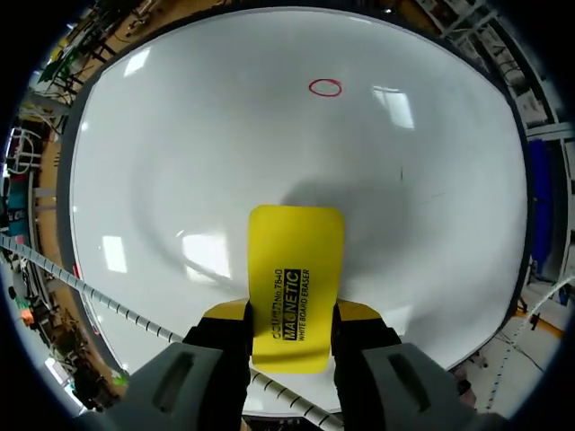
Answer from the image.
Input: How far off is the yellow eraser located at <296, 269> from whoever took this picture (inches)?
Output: Approx. 3.5 in
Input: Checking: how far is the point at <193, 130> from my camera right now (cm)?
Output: Approx. 13.9 cm
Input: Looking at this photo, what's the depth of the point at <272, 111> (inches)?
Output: Approx. 5.5 in
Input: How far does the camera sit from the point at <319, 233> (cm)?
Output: Approx. 9.0 cm
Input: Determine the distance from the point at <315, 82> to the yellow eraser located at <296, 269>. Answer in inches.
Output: Approx. 6.2 in
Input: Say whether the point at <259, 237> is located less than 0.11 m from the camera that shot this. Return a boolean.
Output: True
